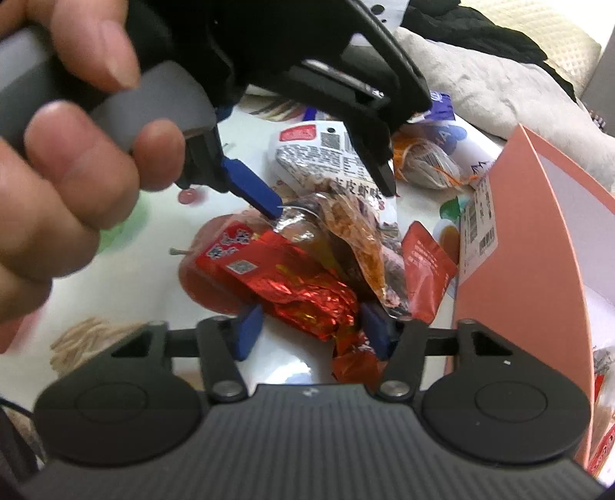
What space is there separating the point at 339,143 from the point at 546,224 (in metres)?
0.183

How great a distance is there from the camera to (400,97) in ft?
0.339

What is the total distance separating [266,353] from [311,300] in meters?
0.047

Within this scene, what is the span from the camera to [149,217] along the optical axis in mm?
210

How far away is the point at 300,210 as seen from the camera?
19.0 cm

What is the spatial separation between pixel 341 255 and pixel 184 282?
0.358ft

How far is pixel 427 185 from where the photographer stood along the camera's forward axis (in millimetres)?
270

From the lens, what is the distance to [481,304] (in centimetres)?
16.7

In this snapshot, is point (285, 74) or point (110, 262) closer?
point (285, 74)

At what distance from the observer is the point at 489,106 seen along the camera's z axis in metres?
0.365

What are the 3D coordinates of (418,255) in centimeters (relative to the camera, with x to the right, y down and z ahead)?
(8.0, 1.3, 20.7)

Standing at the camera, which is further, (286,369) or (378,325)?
(286,369)

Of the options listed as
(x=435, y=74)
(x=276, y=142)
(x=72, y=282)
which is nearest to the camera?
(x=72, y=282)

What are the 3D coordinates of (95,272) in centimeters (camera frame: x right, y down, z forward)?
(-16.5, 2.6, 17.0)

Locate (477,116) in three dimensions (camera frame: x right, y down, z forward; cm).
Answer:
(26.6, -19.6, 37.6)

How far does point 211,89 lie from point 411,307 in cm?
17.0

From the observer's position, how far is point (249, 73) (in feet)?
0.310

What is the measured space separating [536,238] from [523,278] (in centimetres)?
2.4

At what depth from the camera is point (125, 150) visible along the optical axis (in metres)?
0.061

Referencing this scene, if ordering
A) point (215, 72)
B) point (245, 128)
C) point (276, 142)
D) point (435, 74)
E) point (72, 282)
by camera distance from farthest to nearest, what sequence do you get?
point (435, 74), point (245, 128), point (276, 142), point (72, 282), point (215, 72)

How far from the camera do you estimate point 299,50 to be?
85mm

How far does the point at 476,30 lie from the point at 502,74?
0.161m

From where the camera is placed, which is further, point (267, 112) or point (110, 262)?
point (267, 112)
